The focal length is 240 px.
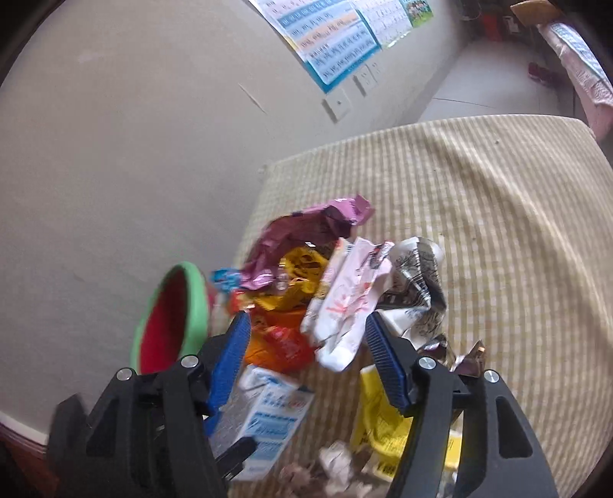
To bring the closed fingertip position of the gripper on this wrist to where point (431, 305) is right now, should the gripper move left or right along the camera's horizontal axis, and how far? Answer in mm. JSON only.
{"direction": "right", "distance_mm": 82}

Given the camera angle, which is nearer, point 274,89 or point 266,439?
point 266,439

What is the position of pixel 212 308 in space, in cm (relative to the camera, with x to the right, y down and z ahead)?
(-13.5, 7.2, 31.4)

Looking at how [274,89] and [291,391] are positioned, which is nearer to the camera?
[291,391]

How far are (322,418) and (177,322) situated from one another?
41.0 centimetres

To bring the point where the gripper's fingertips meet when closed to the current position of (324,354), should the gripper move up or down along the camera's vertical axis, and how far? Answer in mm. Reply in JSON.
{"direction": "down", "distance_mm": 25}

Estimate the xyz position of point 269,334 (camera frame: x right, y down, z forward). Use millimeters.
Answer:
(-32, 64, 192)

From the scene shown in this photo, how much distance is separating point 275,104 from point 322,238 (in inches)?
19.23

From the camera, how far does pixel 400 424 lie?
0.103 m

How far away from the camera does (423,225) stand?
0.652 feet

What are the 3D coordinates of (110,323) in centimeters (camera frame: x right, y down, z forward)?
(-52.8, 17.5, 45.0)

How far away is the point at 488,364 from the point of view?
120 millimetres

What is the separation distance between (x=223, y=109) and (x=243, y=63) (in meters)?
0.133

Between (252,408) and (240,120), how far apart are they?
1.848 ft

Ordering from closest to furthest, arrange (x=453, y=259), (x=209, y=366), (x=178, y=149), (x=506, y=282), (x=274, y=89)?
1. (x=209, y=366)
2. (x=506, y=282)
3. (x=453, y=259)
4. (x=178, y=149)
5. (x=274, y=89)

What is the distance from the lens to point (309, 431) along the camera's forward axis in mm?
168

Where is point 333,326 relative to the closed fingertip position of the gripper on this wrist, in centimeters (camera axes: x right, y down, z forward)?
(1.7, 0.9, 2.5)

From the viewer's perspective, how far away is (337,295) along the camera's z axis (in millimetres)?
164

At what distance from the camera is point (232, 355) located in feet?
0.291

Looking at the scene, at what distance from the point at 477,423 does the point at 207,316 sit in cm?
31.6

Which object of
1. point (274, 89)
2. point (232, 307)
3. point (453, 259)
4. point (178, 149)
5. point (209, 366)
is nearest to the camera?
point (209, 366)

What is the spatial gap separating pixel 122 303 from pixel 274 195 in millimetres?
489

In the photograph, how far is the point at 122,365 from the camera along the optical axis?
0.507 m

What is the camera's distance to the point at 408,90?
0.775 m

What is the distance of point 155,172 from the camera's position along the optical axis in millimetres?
410

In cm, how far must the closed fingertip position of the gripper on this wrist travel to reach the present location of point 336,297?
4.0

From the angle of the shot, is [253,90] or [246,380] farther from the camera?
[253,90]
